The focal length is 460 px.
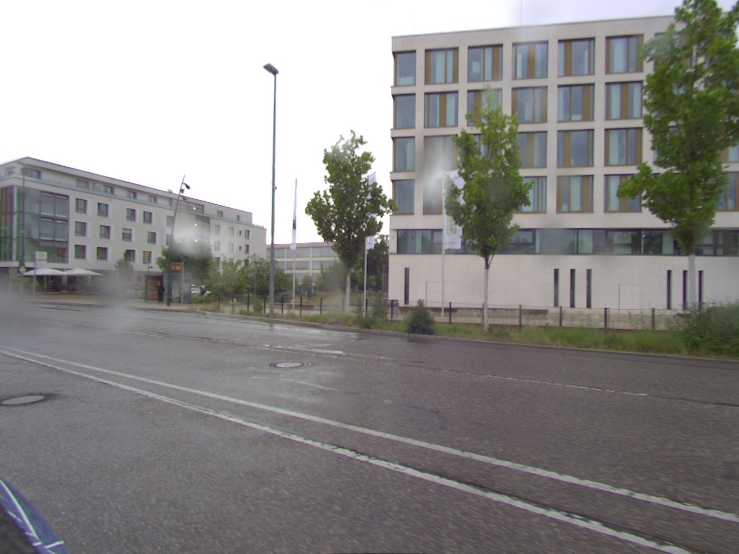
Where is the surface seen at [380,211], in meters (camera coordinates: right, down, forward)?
(0.42, -2.28, 16.58)

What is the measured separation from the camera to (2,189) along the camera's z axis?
56.9 meters

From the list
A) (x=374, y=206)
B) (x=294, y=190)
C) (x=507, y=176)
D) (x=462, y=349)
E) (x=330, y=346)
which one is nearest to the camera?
(x=462, y=349)

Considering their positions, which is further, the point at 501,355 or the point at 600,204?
the point at 600,204

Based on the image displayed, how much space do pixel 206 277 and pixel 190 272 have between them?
5.04 feet

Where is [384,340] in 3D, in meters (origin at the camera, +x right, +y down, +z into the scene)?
(0.44, 1.67, 12.57)

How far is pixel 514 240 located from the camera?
12.6m

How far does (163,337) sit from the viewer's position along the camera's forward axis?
13.3 metres

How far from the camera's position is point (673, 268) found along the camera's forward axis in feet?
106

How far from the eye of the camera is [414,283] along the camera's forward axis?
35.1 metres

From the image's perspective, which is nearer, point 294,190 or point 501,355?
point 501,355

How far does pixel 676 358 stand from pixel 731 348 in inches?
46.8

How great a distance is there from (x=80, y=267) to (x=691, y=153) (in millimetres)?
69973

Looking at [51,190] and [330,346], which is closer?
[330,346]

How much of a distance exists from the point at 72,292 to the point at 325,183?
5528cm

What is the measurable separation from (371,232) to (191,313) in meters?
12.4

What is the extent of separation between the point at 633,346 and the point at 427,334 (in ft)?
15.7

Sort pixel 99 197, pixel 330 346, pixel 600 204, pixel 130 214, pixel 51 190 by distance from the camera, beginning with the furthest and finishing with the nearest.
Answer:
pixel 130 214 > pixel 99 197 > pixel 51 190 > pixel 600 204 > pixel 330 346

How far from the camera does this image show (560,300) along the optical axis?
3322 centimetres

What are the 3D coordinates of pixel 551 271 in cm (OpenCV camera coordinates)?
(1331, -42, 3332)

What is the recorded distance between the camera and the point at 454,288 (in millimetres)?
34496

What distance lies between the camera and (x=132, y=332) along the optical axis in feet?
48.4

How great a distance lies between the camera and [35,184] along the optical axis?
57441 millimetres
